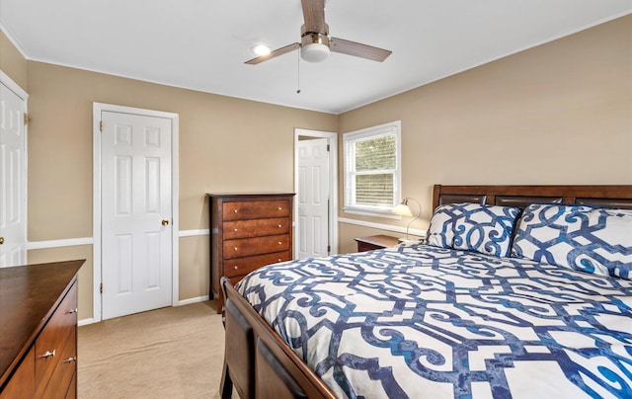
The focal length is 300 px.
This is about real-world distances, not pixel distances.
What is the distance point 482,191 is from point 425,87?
135cm

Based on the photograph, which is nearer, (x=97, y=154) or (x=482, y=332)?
(x=482, y=332)

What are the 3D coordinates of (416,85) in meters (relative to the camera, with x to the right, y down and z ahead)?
(1.13, -1.29, 3.40)

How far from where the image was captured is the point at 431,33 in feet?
7.51

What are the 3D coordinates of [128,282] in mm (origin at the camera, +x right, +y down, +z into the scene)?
(-1986, 885, 3191)

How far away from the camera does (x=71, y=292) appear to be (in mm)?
1498

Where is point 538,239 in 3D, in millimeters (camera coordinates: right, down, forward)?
(1451, 261, 1960)

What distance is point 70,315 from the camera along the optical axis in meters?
1.47

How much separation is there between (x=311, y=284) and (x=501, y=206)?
1.80 metres

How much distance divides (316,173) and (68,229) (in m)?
3.07

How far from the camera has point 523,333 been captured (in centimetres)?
100

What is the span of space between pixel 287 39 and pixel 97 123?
2.12 metres

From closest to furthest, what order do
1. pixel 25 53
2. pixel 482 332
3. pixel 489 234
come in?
pixel 482 332, pixel 489 234, pixel 25 53

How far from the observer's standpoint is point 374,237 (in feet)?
12.2

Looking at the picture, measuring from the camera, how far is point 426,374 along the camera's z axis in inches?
32.3

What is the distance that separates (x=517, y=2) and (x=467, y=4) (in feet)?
1.03

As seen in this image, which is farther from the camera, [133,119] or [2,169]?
[133,119]

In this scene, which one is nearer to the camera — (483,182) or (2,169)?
(2,169)

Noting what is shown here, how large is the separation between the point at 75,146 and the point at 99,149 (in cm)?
19

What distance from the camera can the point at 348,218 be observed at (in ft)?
14.8

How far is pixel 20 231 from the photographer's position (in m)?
2.56

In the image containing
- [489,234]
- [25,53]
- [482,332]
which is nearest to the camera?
[482,332]

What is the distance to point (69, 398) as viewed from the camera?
4.73 ft
